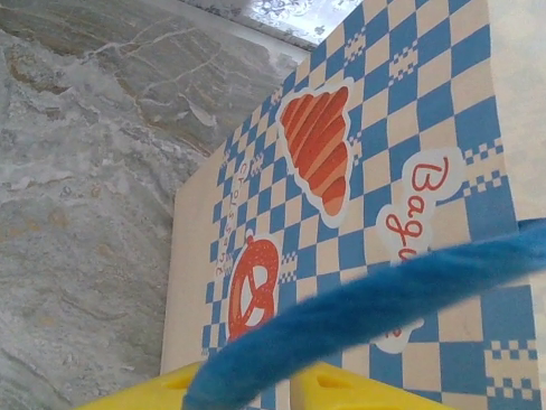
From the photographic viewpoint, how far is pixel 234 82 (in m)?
0.427

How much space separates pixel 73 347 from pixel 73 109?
0.186m

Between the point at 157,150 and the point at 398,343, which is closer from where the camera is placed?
the point at 398,343

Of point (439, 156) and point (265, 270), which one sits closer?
point (439, 156)

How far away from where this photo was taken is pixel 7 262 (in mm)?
293

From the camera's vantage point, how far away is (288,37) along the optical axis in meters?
0.487

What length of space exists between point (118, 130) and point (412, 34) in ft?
0.895

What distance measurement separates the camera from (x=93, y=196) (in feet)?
1.094

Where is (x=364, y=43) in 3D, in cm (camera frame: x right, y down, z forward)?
(3.5, -6.2, 17.3)

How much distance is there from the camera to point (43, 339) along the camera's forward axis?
0.288 m

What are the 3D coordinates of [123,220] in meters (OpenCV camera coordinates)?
(-0.117, 0.012, 0.338)

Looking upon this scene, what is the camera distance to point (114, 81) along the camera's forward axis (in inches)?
14.60

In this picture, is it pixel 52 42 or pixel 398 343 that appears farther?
pixel 52 42

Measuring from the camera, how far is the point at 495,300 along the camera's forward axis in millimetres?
103

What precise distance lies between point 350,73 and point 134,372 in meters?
0.254

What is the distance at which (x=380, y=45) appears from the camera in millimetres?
163

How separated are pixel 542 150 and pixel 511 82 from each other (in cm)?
8.0

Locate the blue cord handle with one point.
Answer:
(387, 297)
